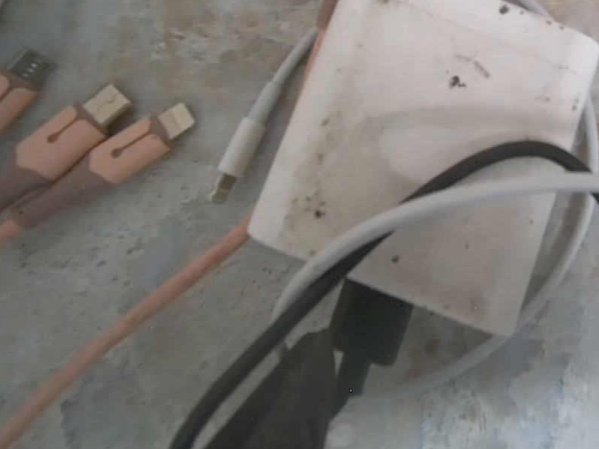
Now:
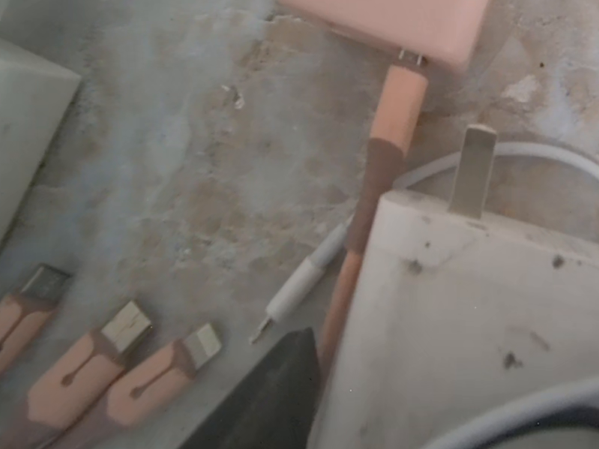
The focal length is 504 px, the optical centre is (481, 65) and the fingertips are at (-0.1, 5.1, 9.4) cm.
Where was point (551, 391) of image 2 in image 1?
[488, 111]
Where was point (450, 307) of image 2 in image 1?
[408, 33]
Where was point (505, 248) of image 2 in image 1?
out of view
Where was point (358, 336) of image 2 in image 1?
[330, 48]
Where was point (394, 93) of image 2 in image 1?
out of view
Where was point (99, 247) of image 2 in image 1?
[79, 41]
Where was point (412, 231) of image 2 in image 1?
out of view
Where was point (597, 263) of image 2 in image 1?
[536, 15]
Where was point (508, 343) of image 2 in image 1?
[455, 68]
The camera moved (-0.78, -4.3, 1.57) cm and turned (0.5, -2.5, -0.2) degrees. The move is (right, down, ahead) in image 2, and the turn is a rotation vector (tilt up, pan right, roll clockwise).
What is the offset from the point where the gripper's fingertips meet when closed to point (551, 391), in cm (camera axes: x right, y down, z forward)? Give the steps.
Same point in image 1: (488, 111)
Lens distortion: small
With the camera's turn undone = (488, 111) rotated by (-0.5, 2.5, 0.2) degrees = (510, 116)
Parallax in y = 116 - 391 = -275 px
Pixels from centre = 116 - 65 = 51 px
Depth = (focal length * move down - pixels from centre * move ahead) / parallax = (504 * (-4.3) - 51 * 1.57) / (-275) = (-2167.2 - 80.07) / (-275) = -2247.27 / (-275) = 8.2 cm
Right of the camera ≈ 1.2 cm
Down from the camera ≈ 4.9 cm
From the fingertips = (right, down, depth) - fingertips = (1.2, 4.9, 8.2) - (-0.1, 5.1, 9.4) = (1.3, -0.2, -1.2) cm
If I closed now, would that point be between the fingertips? yes
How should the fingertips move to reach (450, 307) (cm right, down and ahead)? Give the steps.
Same point in image 1: (408, 33)
Lens distortion: small
With the camera's turn undone = (408, 33) rotated by (-0.5, 2.5, 0.2) degrees = (430, 37)
Parallax in y = 37 - 307 = -270 px
Pixels from centre = 37 - 65 = -28 px
Depth = (focal length * move down - pixels from centre * move ahead) / parallax = (504 * (-4.3) - (-28) * 1.57) / (-270) = (-2167.2 - (-43.96)) / (-270) = -2123.24 / (-270) = 7.9 cm
Right of the camera ≈ -0.5 cm
Down from the camera ≈ 3.5 cm
From the fingertips = (right, down, depth) - fingertips = (-0.5, 3.5, 7.9) - (-0.1, 5.1, 9.4) = (-0.4, -1.6, -1.5) cm
If I closed now, would that point be between the fingertips? no
